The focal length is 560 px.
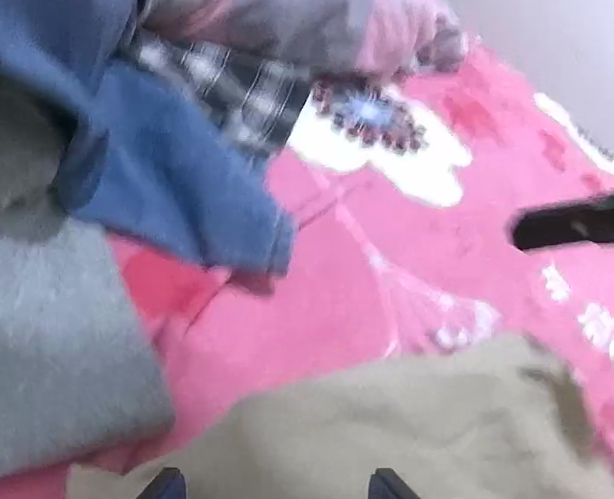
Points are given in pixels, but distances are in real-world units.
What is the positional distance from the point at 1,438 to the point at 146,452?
0.059m

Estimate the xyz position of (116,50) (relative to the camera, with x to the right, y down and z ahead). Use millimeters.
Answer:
(-130, -145, 363)

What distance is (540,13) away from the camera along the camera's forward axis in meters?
1.534

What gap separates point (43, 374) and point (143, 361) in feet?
0.145

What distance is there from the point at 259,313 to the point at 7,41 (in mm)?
182

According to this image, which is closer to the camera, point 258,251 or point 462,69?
point 258,251

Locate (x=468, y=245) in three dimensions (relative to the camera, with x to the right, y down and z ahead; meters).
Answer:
(0.128, -0.006, 0.430)

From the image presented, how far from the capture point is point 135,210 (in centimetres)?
30.1

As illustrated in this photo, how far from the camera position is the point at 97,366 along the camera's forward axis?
0.215m

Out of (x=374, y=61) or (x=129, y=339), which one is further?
(x=374, y=61)

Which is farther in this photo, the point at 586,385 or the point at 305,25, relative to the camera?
the point at 305,25

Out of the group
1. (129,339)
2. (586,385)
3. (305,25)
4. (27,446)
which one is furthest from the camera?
(305,25)

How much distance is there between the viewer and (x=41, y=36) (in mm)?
214

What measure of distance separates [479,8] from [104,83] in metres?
1.674

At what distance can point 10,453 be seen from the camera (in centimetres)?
17.3

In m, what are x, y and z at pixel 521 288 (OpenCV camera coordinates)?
(0.171, 0.026, 0.423)

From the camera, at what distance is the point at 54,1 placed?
0.211m

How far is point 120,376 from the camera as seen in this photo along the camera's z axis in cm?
21.5

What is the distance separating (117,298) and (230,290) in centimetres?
6.4

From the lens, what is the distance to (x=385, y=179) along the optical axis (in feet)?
1.457

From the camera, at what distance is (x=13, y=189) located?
227 mm

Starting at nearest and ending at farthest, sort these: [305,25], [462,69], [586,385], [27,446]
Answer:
[27,446]
[586,385]
[305,25]
[462,69]

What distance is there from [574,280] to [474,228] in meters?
0.120
